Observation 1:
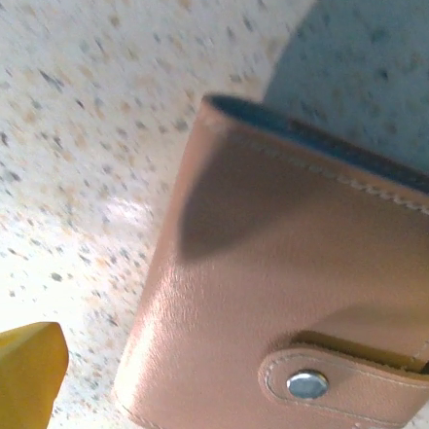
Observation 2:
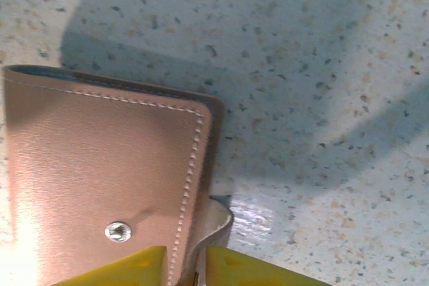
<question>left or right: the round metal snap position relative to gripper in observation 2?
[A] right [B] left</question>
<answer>[B]</answer>
